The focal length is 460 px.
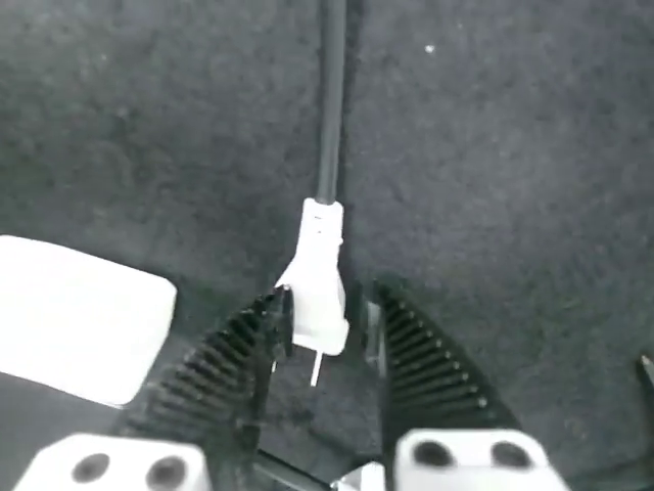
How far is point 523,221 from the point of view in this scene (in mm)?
115

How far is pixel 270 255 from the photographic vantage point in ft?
0.405

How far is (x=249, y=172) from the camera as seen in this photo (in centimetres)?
11.2

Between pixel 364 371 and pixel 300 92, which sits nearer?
pixel 300 92

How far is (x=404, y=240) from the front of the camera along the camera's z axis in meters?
0.119

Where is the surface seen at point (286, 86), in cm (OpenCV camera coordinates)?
(-0.8, -3.3, 10.2)

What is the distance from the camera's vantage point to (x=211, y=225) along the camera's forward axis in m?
0.120

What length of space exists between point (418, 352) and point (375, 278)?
0.093 ft

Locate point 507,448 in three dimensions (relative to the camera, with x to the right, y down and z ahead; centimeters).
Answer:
(3.0, 3.4, 7.6)

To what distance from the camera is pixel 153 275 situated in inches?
5.05

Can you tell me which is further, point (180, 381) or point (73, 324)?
point (73, 324)

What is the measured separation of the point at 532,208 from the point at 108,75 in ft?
0.337

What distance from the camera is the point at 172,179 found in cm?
11.4

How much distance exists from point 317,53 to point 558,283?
0.085 metres

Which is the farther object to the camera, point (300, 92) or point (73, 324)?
point (73, 324)

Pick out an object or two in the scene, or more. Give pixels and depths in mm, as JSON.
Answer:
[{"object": "small white two-prong plug", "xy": [318, 292], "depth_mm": 122}]

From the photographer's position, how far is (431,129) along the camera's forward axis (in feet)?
0.345

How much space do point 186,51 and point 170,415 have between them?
7.4 centimetres
